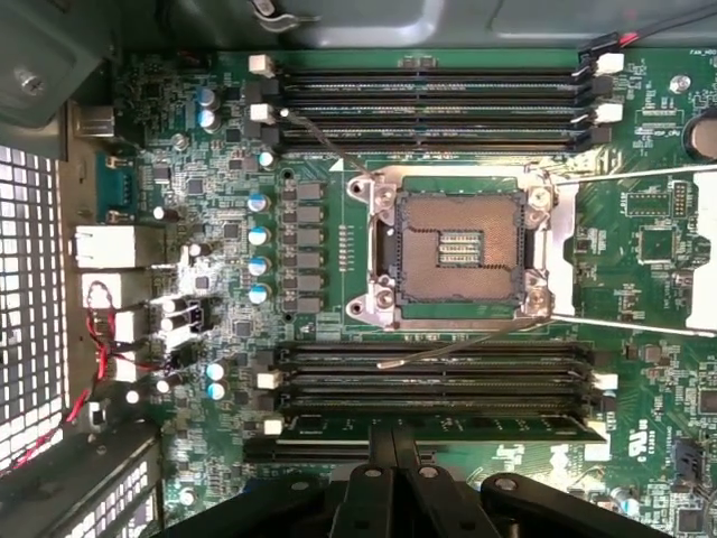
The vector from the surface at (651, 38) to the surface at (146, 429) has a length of 29 centimetres.
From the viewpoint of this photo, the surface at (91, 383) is 19 centimetres away.
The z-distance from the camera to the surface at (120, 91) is 20 centimetres.
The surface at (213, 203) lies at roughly 21 centimetres from the camera.
